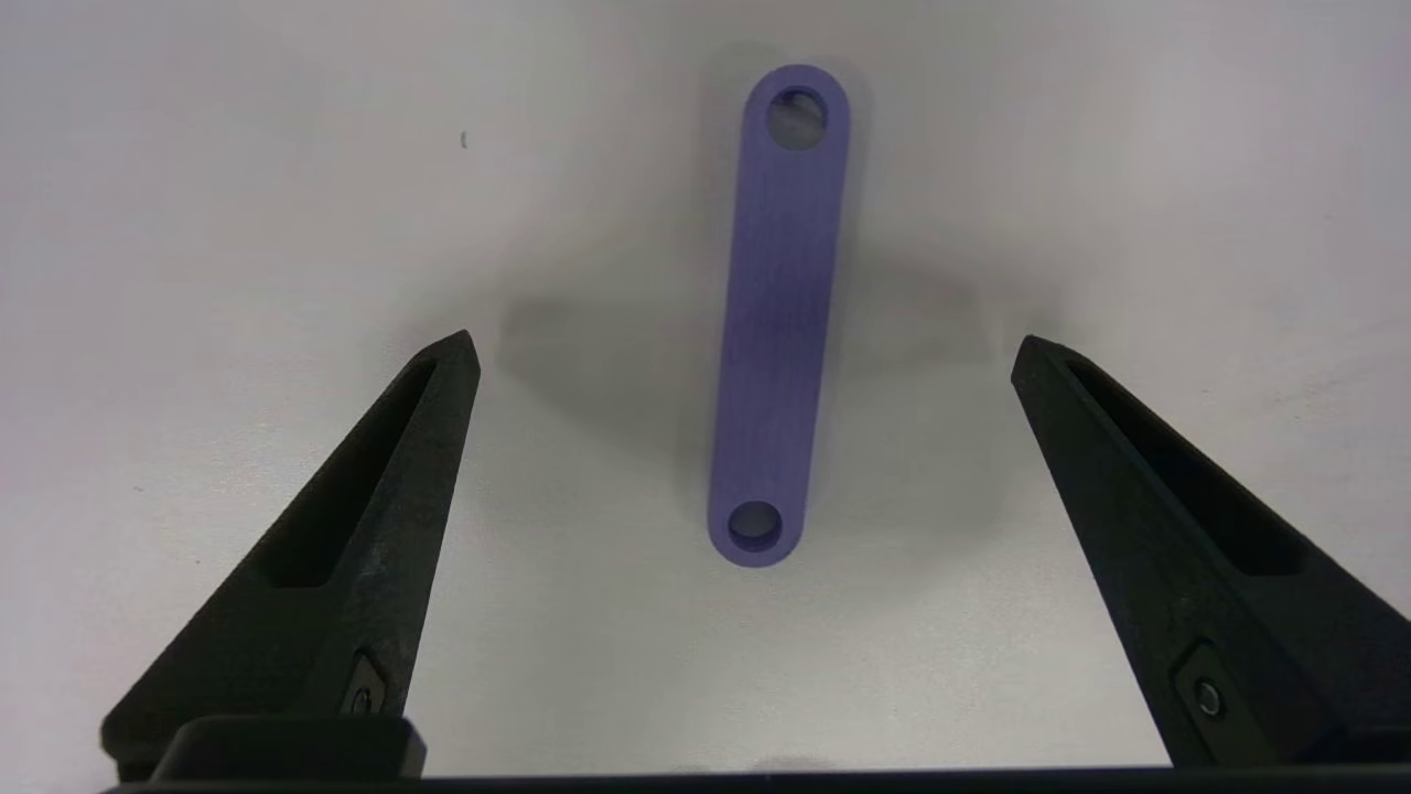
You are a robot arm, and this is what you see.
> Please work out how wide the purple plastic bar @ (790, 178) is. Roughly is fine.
2 centimetres
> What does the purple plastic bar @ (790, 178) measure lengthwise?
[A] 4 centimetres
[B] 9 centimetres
B
